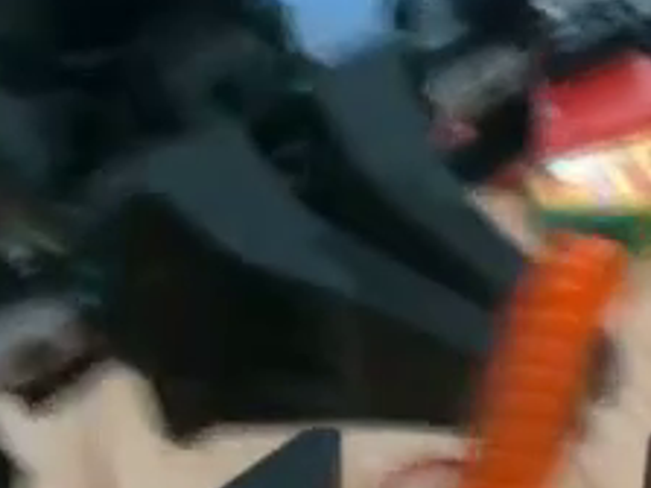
delta depth the surface at 407,486 vs the surface at 483,340 (millimetres)?
212 millimeters.
Does the surface at 258,173 lie beyond 240 millimeters of the camera?
No.
Relative to the camera, is the surface at 573,21 farther off than the surface at 576,349?
Yes.
Find the depth of the surface at 217,121. Answer in millimetres.
181 millimeters.
The surface at 573,21 is how far from the surface at 483,340 (millimetres)?
510 millimeters.
How far back from the lens is the surface at 518,337 (millimetres)?
117 millimeters.
